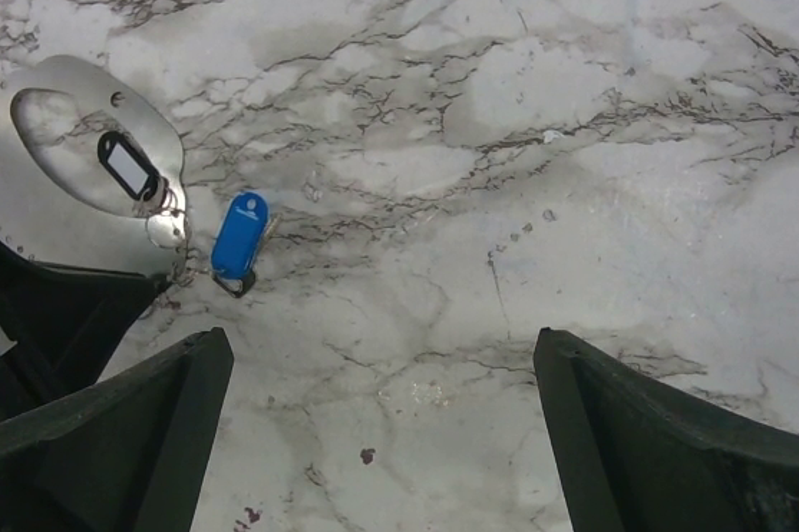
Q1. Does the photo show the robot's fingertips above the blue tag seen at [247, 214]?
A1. no

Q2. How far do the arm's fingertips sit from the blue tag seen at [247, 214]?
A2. about 17.7 cm

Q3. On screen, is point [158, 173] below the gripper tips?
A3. no

